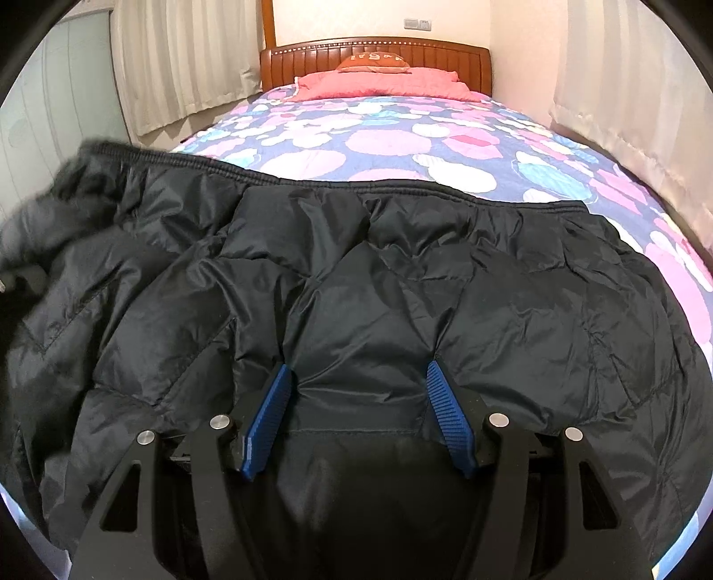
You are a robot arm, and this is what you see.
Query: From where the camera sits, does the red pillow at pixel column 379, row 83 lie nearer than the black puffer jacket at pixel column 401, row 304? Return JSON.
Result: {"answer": false}
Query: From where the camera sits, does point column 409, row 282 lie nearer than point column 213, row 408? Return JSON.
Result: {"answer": false}
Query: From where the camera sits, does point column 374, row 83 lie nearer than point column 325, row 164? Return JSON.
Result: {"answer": false}
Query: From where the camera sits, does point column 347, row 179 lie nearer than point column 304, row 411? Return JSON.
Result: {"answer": false}
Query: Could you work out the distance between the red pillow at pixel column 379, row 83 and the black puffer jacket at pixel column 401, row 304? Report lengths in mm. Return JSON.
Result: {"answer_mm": 1338}
